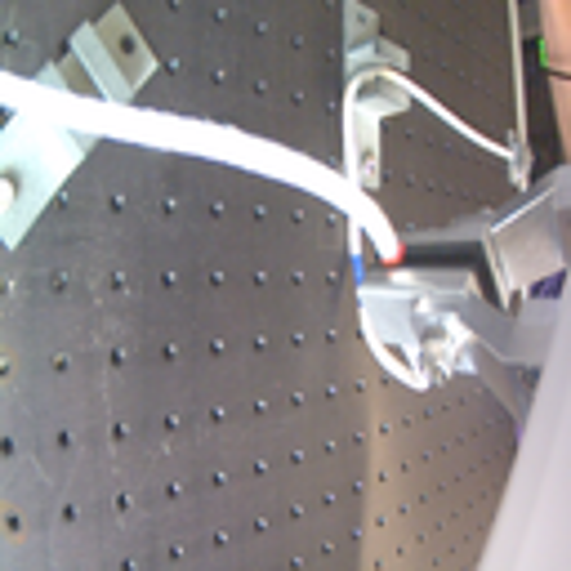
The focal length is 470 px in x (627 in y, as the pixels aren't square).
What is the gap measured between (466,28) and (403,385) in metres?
0.245

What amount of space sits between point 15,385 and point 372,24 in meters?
0.266

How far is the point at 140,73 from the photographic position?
7.92 inches

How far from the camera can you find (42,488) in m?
0.178

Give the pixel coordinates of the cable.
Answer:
[202, 140]

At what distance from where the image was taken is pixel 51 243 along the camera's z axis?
181 mm

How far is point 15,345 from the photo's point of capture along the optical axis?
172mm

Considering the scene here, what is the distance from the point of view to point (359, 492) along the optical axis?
29.5cm

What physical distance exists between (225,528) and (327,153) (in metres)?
0.170

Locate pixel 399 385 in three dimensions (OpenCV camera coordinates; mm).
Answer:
(82, 53, 318)

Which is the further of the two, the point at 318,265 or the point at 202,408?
the point at 318,265

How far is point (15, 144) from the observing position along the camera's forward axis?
16.9 cm

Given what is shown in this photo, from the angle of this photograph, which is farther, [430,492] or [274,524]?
[430,492]

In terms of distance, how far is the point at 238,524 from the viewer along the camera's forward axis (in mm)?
239

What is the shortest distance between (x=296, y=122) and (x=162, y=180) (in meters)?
0.086

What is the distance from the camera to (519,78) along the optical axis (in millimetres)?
445

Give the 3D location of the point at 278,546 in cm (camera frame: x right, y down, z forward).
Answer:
(-0.2, 11.4, 25.5)
